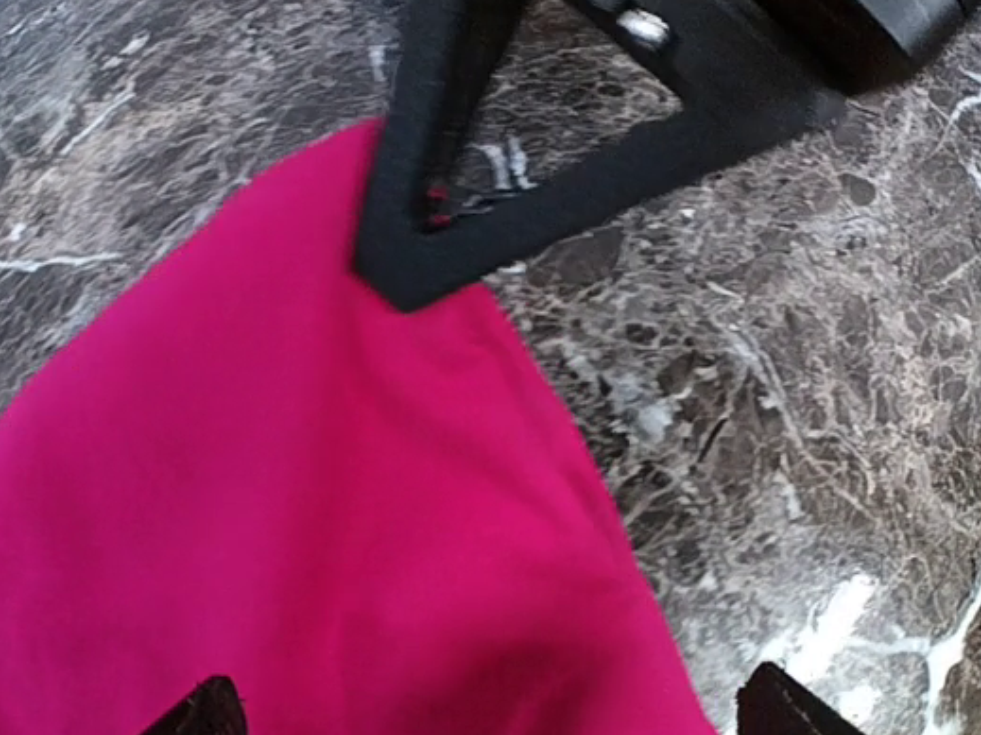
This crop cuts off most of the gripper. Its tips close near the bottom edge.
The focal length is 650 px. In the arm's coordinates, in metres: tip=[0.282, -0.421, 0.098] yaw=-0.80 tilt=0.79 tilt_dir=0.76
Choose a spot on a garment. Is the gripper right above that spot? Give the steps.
Garment: at (450, 686)
Spot straight below the gripper: (488, 672)
Offset right in the image ≈ -0.011 m
Offset up in the image ≈ -0.004 m
Image right, in the arm's axes = (cos(yaw), sin(yaw)) = (cos(-0.80), sin(-0.80)) = (0.697, -0.717)
Image up, in the arm's axes = (-sin(yaw), cos(yaw)) = (0.717, 0.697)
Move = offset right * image right + offset up * image up = -0.011 * (0.697, -0.717) + (-0.004) * (0.717, 0.697) = (-0.011, 0.005) m
New position = tip + move = (0.282, -0.421) + (-0.011, 0.005) = (0.271, -0.416) m
Distance to move = sqrt((-0.011)^2 + 0.005^2) = 0.012 m
Lined up (within 0.02 m)? 0.012 < 0.02, so yes
